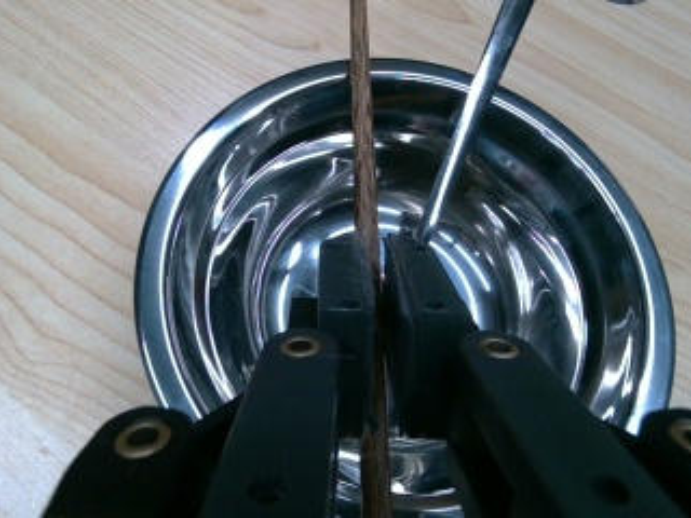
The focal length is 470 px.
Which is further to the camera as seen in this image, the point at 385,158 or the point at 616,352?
the point at 385,158

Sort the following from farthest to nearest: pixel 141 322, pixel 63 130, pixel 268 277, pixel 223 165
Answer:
1. pixel 63 130
2. pixel 268 277
3. pixel 223 165
4. pixel 141 322

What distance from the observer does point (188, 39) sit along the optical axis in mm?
204

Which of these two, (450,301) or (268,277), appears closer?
(450,301)

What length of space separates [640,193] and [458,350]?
17.3 cm

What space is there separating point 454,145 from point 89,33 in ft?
0.55

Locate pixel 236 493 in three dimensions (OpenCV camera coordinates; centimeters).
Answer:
(-1.1, 2.4, 4.8)

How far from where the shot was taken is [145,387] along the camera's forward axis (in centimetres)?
14.8

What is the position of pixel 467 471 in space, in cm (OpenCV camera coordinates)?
(1.9, 3.3, 7.3)

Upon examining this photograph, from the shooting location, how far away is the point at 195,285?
12.1 centimetres

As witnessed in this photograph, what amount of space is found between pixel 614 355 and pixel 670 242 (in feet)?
0.32

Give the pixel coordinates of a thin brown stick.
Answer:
(359, 119)

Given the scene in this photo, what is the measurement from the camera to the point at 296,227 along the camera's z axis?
15.5 cm

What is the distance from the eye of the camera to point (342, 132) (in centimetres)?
14.8

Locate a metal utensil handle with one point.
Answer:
(476, 106)

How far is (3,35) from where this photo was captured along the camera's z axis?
0.19m

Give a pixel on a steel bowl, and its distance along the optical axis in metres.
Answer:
[201,184], 0.124 metres

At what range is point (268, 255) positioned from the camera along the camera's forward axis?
0.15 meters

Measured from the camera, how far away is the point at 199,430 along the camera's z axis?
2.50 inches
